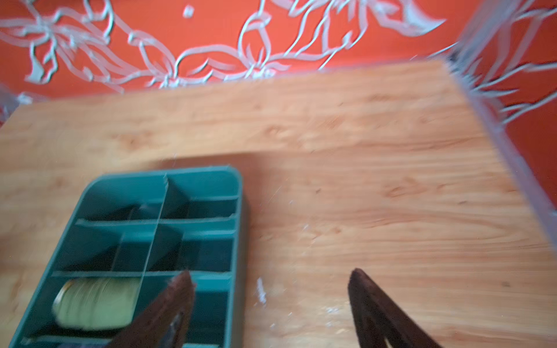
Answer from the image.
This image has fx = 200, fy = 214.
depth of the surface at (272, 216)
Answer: About 311mm from the camera.
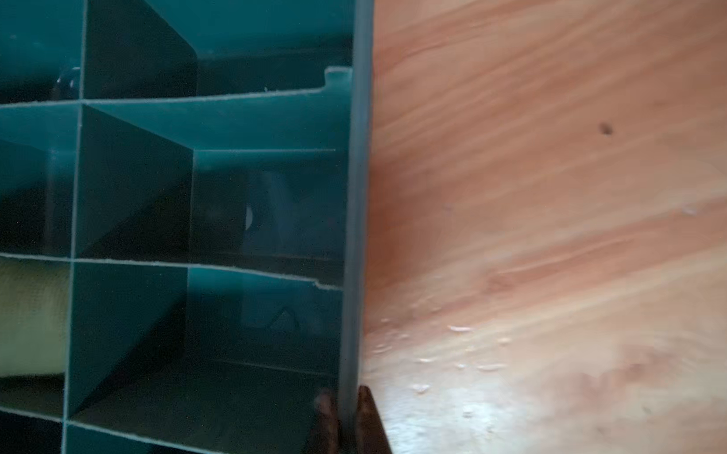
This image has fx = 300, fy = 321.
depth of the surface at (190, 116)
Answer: About 123mm from the camera.
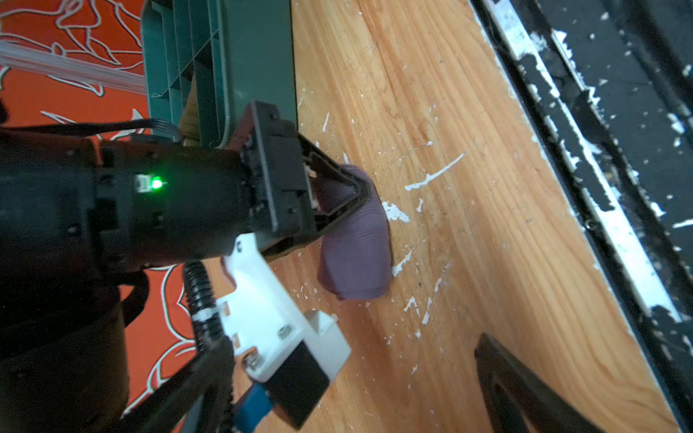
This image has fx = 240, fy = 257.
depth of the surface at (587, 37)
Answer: About 126mm from the camera.
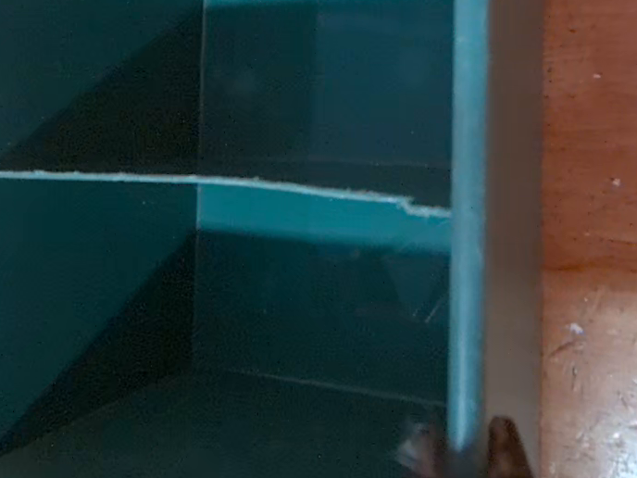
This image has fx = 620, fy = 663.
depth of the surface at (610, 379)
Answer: About 151mm from the camera.
